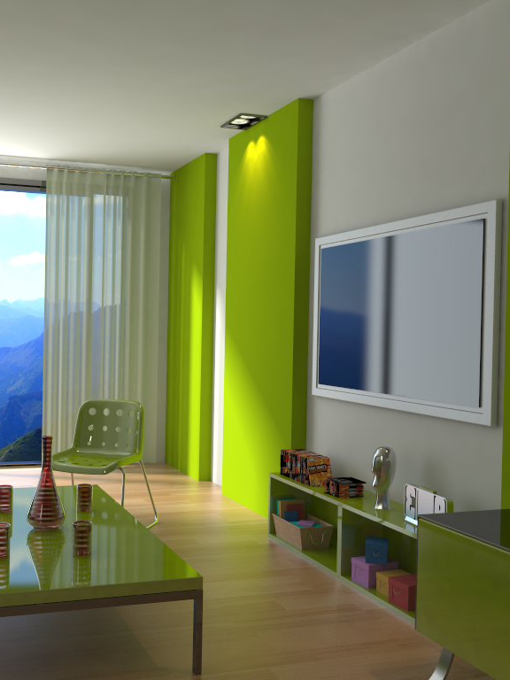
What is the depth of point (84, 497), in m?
3.71
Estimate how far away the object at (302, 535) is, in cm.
447.3
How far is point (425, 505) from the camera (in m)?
3.38
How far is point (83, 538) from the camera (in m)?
2.98
